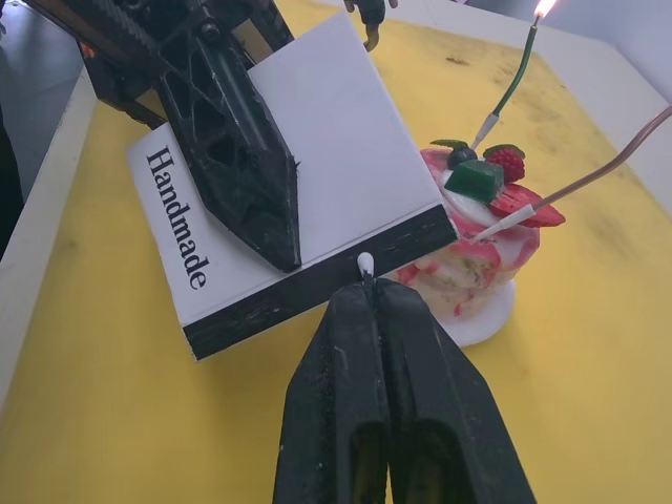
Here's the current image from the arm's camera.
How far does the camera sit from point [404, 318]? Measure in meters. Return JSON.
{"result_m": 0.081}
the camera and point [656, 230] less than 0.5 m apart? Return JSON.
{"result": true}
Work out which of point [565, 127] and point [256, 122] is closer to the camera. Return JSON.
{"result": "point [256, 122]"}
Find the distance between the match seen at [364, 263] and the camera. Measure in meters. Return JSON.
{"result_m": 0.103}
In this picture, how far from the camera is point [246, 171]? Measure in meters. Return JSON.
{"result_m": 0.106}
distance from camera to point [131, 33]? Measure in meters. Return JSON.
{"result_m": 0.103}
Can you tell how far point [200, 309] is from the camera? Measure in meters. Return JSON.
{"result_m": 0.112}
In three-dimensional space, how far apart are point [256, 122] and the match seen at [364, 263]? Measure in meters. Return JSON.
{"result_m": 0.047}
